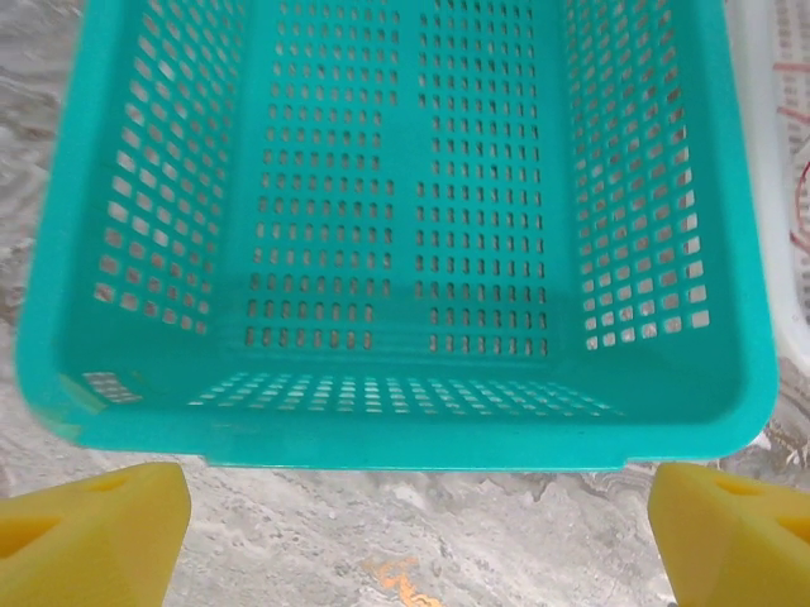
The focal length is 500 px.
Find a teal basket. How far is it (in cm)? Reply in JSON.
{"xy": [428, 234], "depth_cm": 28.6}
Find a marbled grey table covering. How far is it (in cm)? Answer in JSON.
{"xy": [276, 538], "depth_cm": 24.6}
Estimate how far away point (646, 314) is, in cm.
23.1
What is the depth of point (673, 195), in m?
0.221
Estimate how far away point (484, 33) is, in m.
0.323
